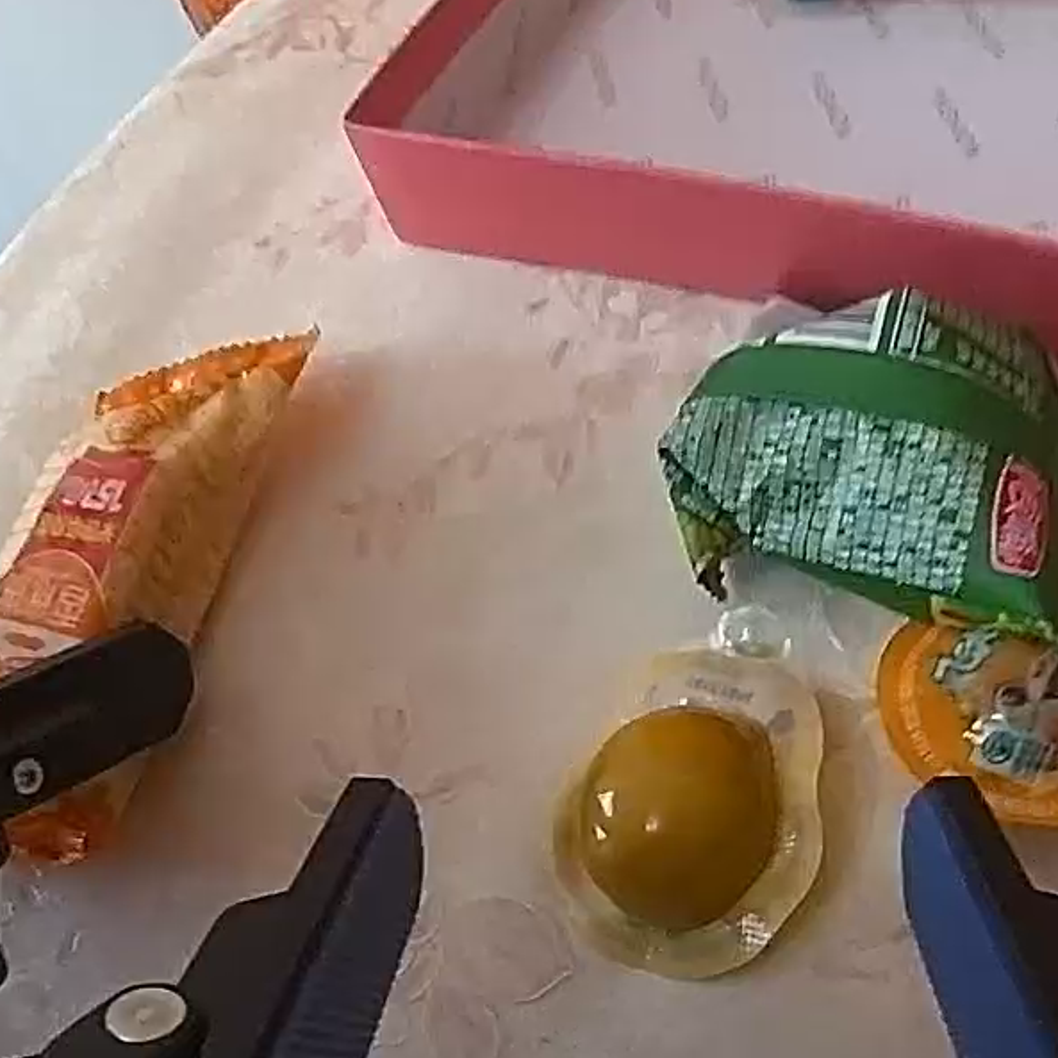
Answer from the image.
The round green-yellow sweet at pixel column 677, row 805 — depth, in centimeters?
13.1 centimeters from the camera.
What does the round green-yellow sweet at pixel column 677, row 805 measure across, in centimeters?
Best guess: 2.6 centimeters.
